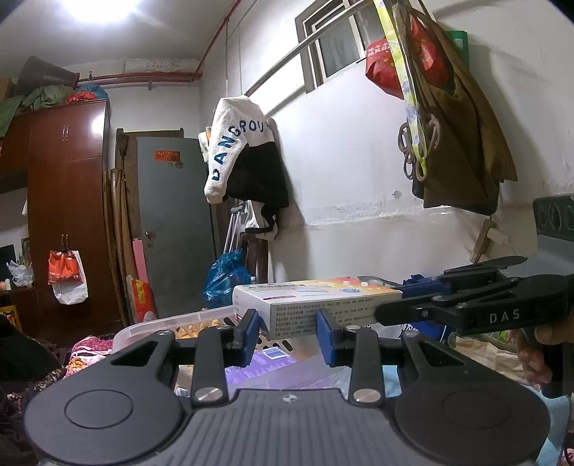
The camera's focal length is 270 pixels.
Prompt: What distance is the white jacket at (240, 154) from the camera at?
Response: 1.28 m

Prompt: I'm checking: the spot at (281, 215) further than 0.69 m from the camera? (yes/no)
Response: yes

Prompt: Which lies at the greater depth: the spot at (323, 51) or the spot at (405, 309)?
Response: the spot at (323, 51)

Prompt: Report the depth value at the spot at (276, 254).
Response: 1.67 m

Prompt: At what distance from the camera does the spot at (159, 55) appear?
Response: 2.16 m

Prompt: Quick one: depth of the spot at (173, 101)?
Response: 2.58 m

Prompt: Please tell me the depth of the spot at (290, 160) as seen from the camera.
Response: 1.41 m

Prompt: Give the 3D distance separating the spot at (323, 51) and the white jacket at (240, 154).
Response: 0.77 m

